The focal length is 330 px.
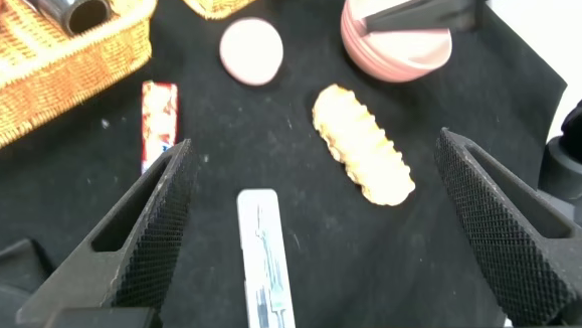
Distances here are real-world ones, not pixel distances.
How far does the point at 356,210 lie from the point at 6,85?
0.301 metres

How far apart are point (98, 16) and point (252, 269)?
251mm

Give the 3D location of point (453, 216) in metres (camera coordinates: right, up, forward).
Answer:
(0.195, -0.063, 0.389)

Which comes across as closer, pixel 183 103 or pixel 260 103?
pixel 183 103

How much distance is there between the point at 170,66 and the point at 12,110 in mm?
136

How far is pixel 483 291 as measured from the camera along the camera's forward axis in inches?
14.24

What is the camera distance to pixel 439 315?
0.328 m

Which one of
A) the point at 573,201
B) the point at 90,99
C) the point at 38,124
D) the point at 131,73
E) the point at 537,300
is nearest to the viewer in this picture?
the point at 537,300

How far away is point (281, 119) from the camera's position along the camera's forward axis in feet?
1.146

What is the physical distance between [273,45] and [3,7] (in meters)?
0.239

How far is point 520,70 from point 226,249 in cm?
60.9

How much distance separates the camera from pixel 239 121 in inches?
12.95

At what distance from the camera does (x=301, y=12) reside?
16.91 inches

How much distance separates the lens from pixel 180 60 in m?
0.329

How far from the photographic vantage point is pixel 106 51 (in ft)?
0.851

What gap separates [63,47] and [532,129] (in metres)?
0.629

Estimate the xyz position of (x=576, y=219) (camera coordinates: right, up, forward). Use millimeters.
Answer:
(444, -87, 504)

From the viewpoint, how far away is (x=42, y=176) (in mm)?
245

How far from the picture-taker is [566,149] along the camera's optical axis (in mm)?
489

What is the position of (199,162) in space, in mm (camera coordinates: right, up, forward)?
(-84, 1, 297)

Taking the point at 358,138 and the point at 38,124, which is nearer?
the point at 38,124

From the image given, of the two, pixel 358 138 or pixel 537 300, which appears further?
pixel 358 138

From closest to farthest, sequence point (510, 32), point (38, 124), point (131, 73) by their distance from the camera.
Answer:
point (38, 124), point (131, 73), point (510, 32)
